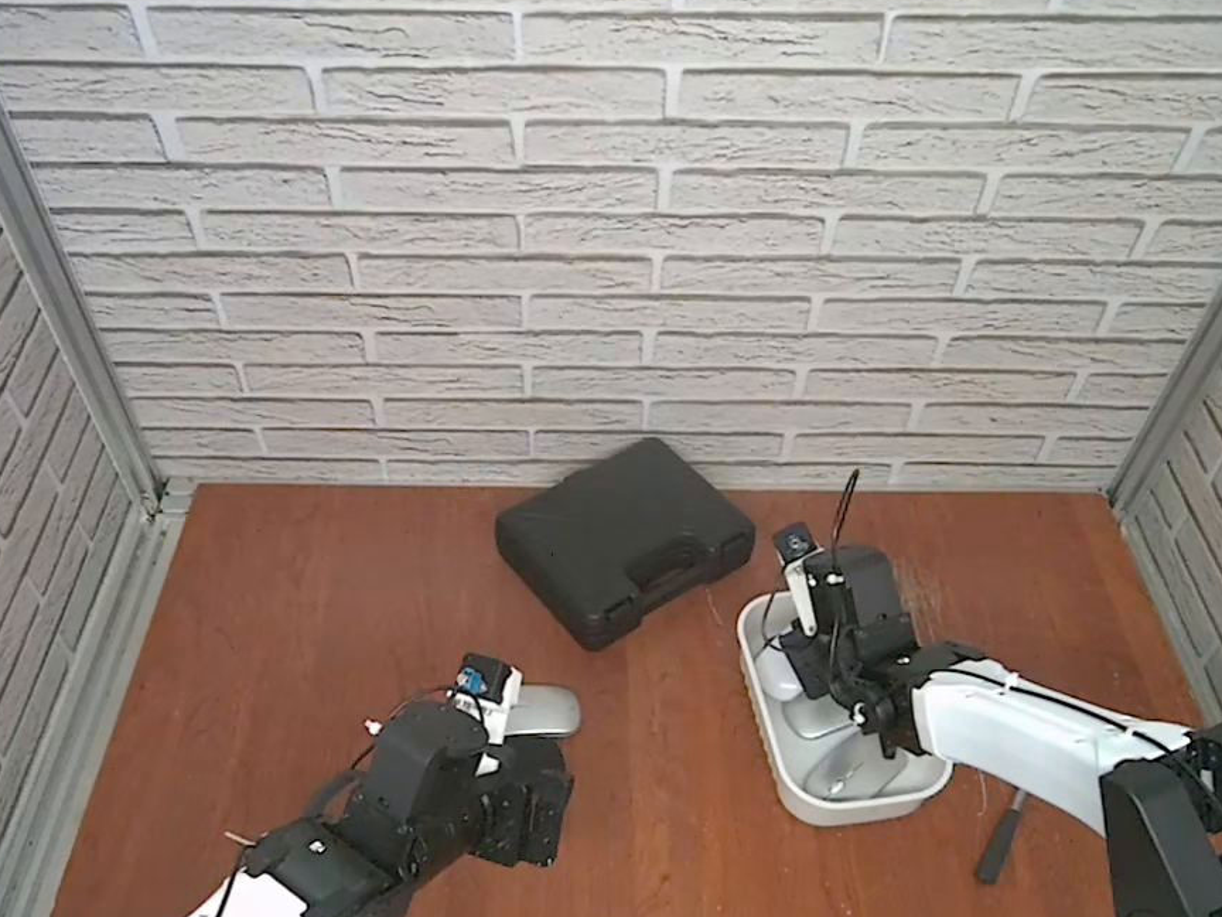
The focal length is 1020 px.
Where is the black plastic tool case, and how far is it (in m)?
(604, 545), 1.112 m
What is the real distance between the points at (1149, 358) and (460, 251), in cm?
75.2
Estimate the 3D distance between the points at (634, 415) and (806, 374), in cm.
20.0
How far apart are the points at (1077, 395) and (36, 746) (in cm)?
118.7
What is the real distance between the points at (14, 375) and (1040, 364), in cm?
106.3
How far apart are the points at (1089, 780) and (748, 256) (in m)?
0.66
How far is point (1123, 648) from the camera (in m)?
1.09
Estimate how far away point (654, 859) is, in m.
0.94
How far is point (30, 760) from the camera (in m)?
1.03
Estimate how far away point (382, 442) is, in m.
1.22
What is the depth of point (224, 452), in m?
1.23
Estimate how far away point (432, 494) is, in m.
1.23
